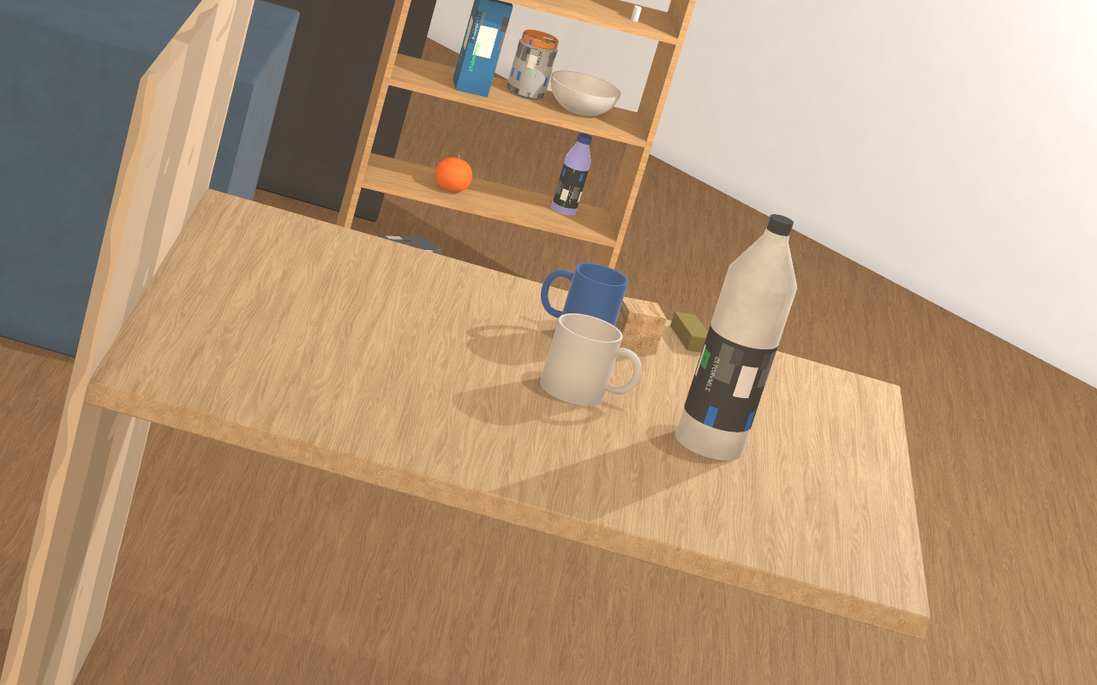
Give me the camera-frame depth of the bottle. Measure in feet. About 11.3 feet.
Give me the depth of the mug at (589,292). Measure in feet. About 12.1 feet.
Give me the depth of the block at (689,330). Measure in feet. About 12.6 feet.
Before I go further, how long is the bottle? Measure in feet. About 1.0 feet.
